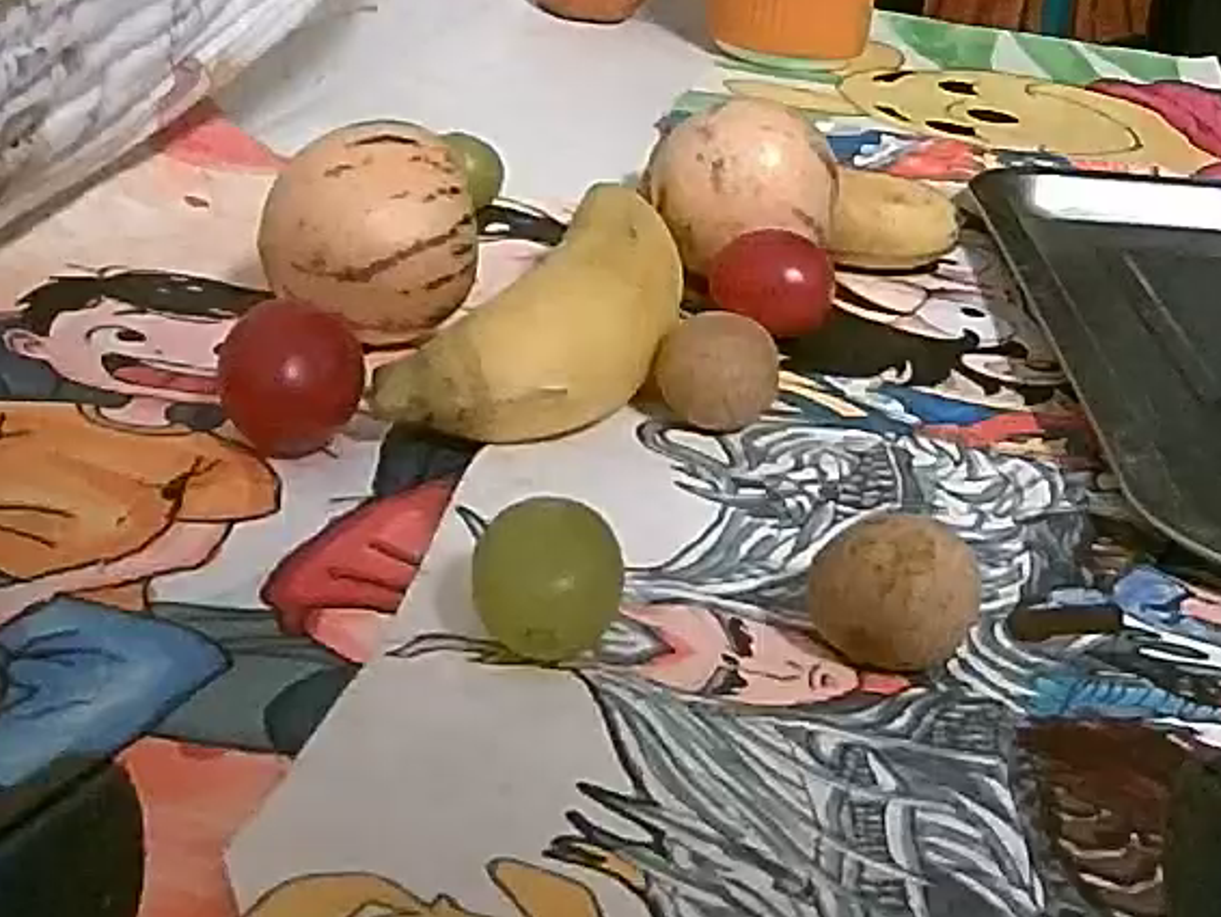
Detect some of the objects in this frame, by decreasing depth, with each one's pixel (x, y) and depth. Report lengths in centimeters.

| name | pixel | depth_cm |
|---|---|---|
| yellow banana | [879, 221] | 46.4 |
| red grape | [782, 279] | 41.1 |
| striped pepino melon | [369, 225] | 35.5 |
| brown longan fruit | [717, 370] | 35.2 |
| yellow banana | [570, 341] | 33.9 |
| red grape | [290, 374] | 31.3 |
| brown longan fruit | [892, 592] | 26.6 |
| green grape | [546, 577] | 25.9 |

